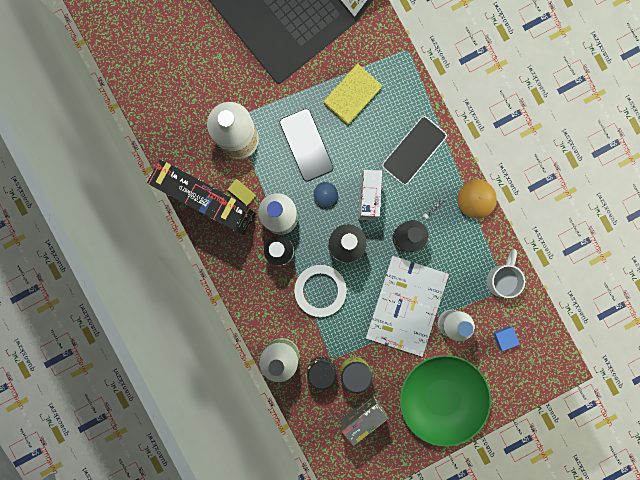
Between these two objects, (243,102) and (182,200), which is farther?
(243,102)

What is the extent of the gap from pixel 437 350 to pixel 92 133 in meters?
1.008

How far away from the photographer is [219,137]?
2066 millimetres

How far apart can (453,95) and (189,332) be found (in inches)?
48.57

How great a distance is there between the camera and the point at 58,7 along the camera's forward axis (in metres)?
3.244

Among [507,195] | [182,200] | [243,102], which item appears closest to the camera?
[182,200]

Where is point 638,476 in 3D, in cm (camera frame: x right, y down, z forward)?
(96.0, 71.3, 320.1)

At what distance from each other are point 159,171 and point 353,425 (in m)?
0.635

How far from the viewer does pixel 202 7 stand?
232.8 centimetres

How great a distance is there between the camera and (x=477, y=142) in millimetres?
3232

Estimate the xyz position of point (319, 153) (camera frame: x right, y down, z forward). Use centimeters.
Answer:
(-0.1, -18.8, 231.0)

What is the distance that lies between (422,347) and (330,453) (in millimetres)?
304

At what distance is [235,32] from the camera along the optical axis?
7.599 ft

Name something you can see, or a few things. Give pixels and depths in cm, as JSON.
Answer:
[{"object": "sponge", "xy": [352, 94], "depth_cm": 228.6}, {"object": "can", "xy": [356, 375], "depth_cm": 218.2}]

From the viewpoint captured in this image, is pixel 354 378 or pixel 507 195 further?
pixel 507 195

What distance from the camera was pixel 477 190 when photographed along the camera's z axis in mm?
2240

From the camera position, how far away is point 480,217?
226.6 centimetres

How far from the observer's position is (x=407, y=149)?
7.579 feet
